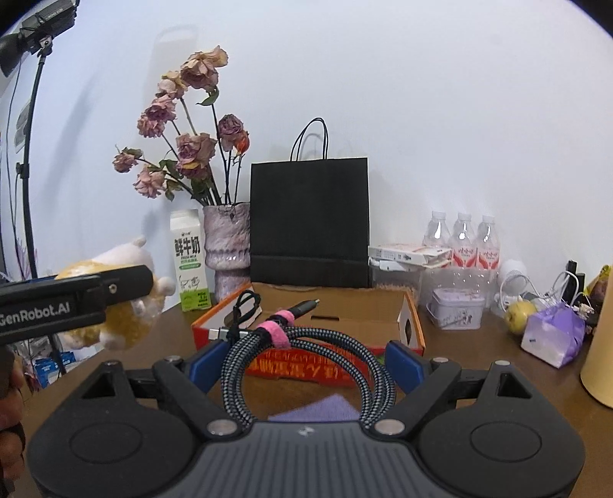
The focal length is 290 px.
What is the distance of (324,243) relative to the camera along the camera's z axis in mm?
566

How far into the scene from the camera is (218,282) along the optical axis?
0.659 metres

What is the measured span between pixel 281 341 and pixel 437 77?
697 millimetres

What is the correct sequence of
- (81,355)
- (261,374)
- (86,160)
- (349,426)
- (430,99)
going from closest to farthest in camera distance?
(349,426), (261,374), (430,99), (86,160), (81,355)

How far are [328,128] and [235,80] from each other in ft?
1.000

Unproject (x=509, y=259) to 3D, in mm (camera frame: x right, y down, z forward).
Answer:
(474, -39, 543)

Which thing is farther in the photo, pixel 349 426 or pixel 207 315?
pixel 207 315

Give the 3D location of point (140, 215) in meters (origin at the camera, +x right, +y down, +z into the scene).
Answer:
(-0.553, -0.202, 0.812)

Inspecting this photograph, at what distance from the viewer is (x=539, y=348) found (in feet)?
1.193

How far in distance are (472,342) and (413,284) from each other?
0.170 metres

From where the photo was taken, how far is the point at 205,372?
0.106 meters

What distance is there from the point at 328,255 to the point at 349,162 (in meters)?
0.190

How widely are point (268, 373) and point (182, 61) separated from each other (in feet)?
2.978

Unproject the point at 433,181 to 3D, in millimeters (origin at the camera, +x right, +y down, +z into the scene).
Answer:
(286, -217, 577)

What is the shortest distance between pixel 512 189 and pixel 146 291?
727mm

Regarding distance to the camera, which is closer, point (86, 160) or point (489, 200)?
point (489, 200)

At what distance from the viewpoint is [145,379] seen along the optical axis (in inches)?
3.04

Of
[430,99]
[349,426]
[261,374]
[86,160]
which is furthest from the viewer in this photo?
[86,160]

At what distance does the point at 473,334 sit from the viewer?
48.3 centimetres

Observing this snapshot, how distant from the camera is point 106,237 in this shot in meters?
0.883

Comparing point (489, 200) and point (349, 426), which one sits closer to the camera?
point (349, 426)

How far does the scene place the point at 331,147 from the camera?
61.8 cm

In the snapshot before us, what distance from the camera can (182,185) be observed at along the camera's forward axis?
58.9cm
